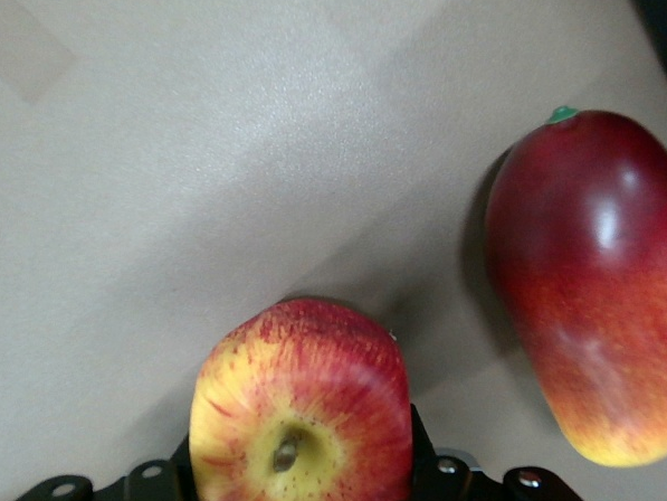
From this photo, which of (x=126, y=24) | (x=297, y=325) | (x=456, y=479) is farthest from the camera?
(x=126, y=24)

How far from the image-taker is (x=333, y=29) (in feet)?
0.51

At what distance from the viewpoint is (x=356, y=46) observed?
0.16 m

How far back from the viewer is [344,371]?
0.12 meters

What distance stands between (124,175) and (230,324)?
68 mm

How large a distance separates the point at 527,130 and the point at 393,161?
5.3 centimetres

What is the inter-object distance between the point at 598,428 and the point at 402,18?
15.8 centimetres

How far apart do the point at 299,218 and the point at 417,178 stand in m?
0.05

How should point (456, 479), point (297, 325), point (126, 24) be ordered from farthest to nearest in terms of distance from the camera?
point (126, 24)
point (297, 325)
point (456, 479)

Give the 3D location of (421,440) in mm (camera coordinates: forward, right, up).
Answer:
(127, 26, -56)

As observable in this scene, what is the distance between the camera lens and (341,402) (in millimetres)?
124

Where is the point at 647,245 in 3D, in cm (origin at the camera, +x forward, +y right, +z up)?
(11.8, 8.7, 0.1)

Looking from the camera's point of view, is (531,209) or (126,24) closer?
(531,209)

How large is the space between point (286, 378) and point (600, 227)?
3.86 inches

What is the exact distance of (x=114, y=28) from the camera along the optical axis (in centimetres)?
15.2

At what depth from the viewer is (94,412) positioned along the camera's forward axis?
172 millimetres

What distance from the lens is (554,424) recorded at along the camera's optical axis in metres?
0.19

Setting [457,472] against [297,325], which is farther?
[297,325]

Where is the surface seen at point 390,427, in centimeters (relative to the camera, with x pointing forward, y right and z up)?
(12.6, 1.7, -5.2)

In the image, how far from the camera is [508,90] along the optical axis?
16.3 centimetres

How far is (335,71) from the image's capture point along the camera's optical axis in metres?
0.16

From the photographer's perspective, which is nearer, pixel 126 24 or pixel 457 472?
pixel 457 472

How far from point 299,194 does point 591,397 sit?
0.12 metres
